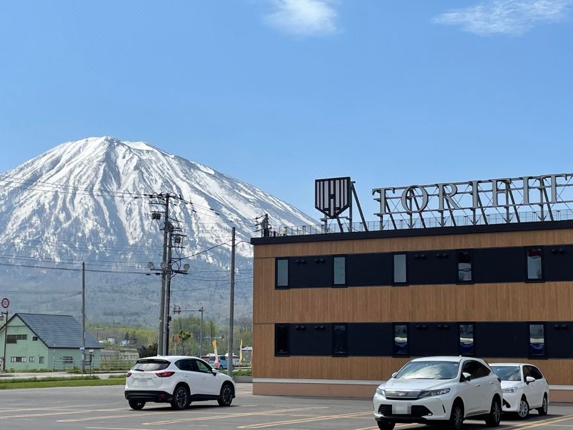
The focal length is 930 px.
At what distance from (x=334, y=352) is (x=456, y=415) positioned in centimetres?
2209

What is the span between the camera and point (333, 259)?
44370 millimetres

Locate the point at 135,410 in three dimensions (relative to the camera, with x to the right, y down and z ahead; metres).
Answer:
(-4.95, 6.38, 30.23)

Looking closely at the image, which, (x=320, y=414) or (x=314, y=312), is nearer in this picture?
(x=320, y=414)

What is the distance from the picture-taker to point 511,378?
2778 cm

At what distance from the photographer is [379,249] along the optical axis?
142 ft

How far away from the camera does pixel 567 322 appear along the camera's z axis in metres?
39.0

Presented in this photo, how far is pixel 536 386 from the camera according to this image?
28.1m

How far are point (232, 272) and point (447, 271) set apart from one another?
2133cm

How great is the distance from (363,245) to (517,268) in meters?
7.37

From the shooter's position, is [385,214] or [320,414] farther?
[385,214]

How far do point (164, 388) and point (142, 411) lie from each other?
1.02 m

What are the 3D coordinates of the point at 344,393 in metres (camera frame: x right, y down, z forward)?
(2.70, 8.29, 42.94)

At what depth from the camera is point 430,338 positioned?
41758mm

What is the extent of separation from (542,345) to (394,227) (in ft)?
28.9

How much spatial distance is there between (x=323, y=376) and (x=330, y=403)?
24.7 feet

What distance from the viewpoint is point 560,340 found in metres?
39.1

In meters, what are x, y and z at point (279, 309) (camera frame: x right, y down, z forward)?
(-0.33, 4.63, 45.25)

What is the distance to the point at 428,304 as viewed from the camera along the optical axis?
41914 millimetres

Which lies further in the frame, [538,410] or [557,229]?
[557,229]

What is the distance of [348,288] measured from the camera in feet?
144
